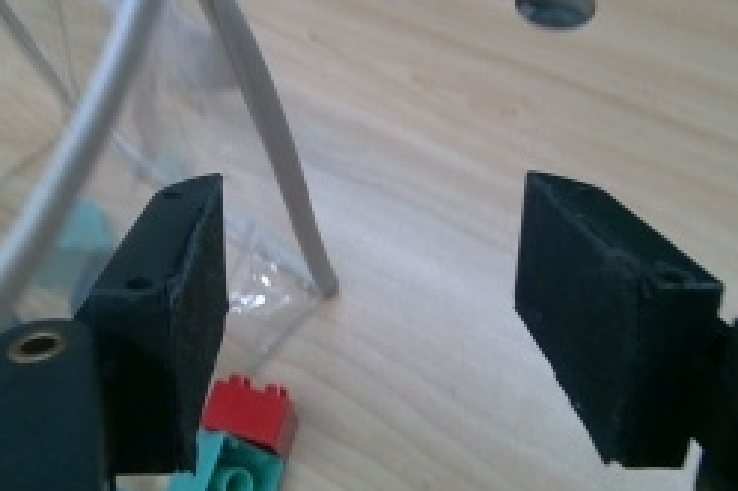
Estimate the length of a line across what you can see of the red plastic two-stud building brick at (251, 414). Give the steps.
True span ~ 2.0 cm
Edge pixels: (242, 439), (262, 389)
Span in the image = sqrt((262 - 242)**2 + (439 - 389)**2) = 54 px
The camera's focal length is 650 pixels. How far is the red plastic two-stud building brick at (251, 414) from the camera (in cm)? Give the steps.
Distance from the camera = focal length * true span / span in the image = 650 * 2.0 / 54 = 24.1 cm
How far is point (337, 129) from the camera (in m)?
0.369
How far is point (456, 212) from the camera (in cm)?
32.9
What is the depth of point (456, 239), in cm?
32.0
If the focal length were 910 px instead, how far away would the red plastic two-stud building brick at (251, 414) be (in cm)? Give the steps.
Distance from the camera = focal length * true span / span in the image = 910 * 2.0 / 54 = 33.7 cm
